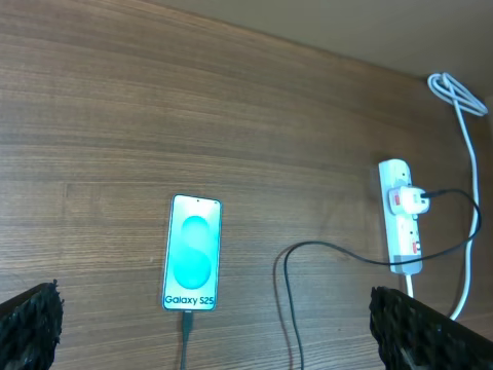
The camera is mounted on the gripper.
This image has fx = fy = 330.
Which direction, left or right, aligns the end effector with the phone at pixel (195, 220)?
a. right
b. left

b

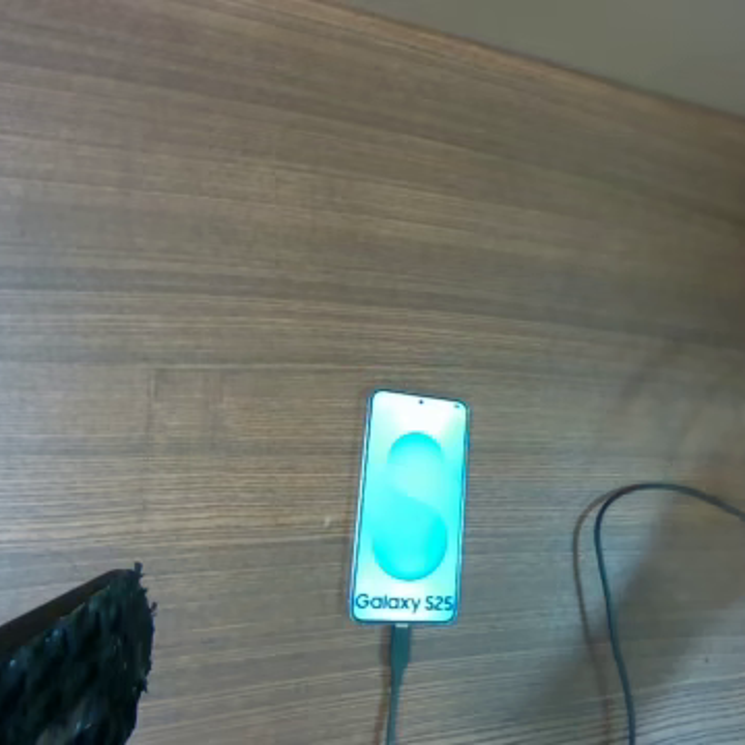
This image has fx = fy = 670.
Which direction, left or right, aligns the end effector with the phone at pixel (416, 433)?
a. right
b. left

b

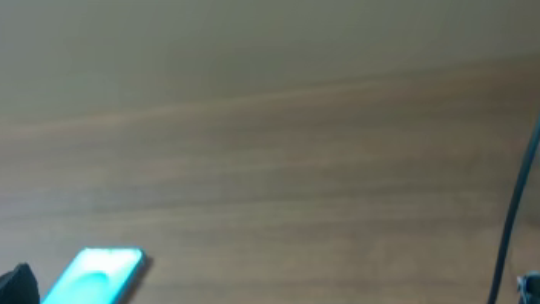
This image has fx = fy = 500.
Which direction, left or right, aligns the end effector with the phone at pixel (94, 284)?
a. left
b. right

a

